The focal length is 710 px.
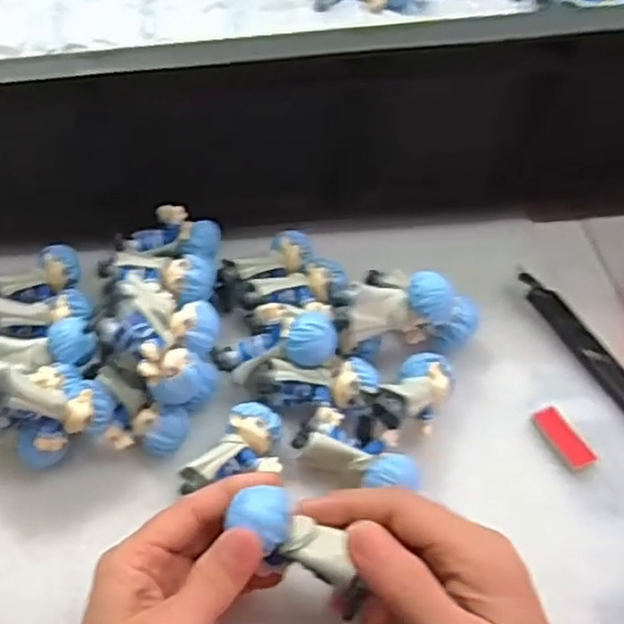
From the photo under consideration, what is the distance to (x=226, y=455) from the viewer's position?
0.329m

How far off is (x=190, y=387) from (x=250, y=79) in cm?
18.8

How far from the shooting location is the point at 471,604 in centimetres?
26.5

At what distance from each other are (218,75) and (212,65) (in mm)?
12

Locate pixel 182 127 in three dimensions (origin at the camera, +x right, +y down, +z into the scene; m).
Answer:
(-0.082, -0.107, 0.429)

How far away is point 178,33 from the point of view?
0.500 m

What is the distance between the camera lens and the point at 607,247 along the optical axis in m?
0.485

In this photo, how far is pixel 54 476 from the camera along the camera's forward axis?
1.115 feet

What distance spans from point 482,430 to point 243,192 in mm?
199

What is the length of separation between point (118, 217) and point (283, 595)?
0.250 m

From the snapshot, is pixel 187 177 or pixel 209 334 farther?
pixel 187 177

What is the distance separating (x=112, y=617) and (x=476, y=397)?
0.230 metres

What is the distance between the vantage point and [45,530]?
0.322 metres

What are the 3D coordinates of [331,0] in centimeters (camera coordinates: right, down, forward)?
(0.4, -20.6, 52.3)

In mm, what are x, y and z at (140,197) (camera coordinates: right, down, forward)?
(-110, -70, 438)

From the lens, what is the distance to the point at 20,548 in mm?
315

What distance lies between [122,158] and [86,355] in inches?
5.12

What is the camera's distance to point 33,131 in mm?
394

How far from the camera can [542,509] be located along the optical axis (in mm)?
361
